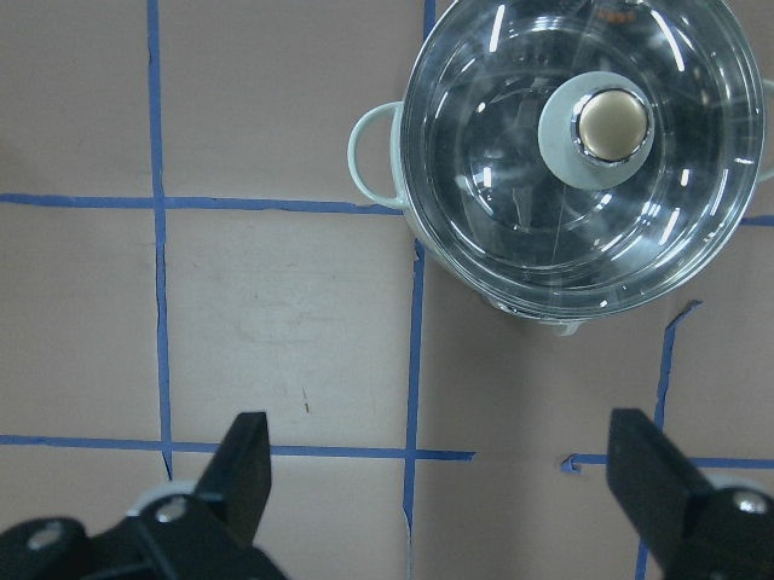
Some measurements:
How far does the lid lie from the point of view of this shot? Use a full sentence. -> The z-distance from the camera to the lid is 31.3 centimeters.
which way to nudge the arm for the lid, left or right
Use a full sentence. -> To bring the tool in line with the lid, nudge it right.
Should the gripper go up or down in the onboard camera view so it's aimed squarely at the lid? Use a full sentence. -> As shown by the wrist cam, the gripper reaches the lid in aim by moving up.
